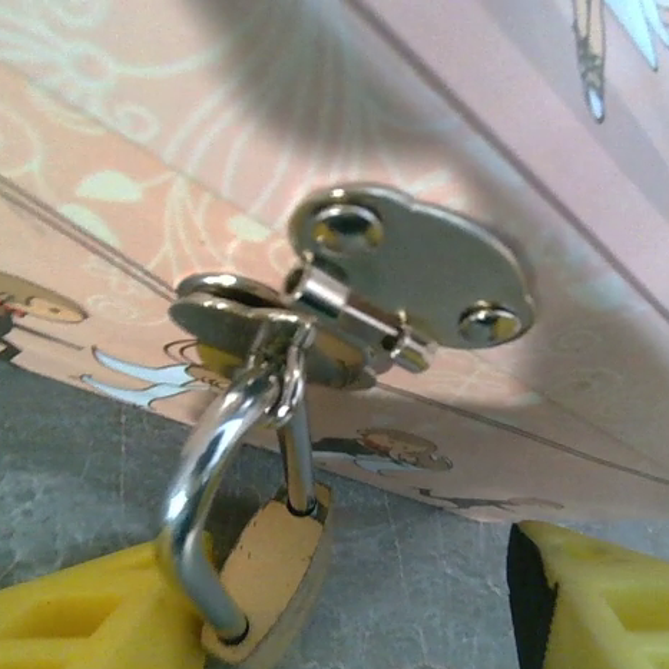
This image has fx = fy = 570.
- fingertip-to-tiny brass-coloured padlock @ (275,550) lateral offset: Left 1.5 centimeters.
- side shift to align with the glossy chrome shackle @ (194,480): Left 1.6 centimeters.
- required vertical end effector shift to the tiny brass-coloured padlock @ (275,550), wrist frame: Up 0.5 centimeters.
